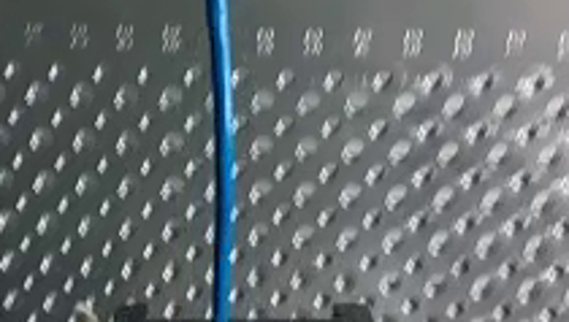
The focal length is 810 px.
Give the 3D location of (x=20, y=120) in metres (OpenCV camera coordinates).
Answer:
(-0.119, -0.018, 0.364)

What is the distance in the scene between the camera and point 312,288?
374 mm

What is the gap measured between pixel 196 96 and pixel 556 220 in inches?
6.44

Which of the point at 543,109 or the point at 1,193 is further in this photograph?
the point at 1,193

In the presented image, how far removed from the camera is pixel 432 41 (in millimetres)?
343

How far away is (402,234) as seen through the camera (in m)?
0.364

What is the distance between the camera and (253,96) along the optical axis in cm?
35.3

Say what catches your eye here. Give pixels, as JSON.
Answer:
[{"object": "cable", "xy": [220, 142]}]

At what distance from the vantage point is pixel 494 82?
0.345 m

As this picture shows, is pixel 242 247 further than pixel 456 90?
Yes

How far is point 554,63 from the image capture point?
342mm

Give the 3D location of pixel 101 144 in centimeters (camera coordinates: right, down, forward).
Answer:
(-8.2, -0.7, 36.3)

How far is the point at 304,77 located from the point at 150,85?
2.62 inches

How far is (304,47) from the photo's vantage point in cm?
34.6

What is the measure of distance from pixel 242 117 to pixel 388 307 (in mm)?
110

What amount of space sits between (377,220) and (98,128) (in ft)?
0.428

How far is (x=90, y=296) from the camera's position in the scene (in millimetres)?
383
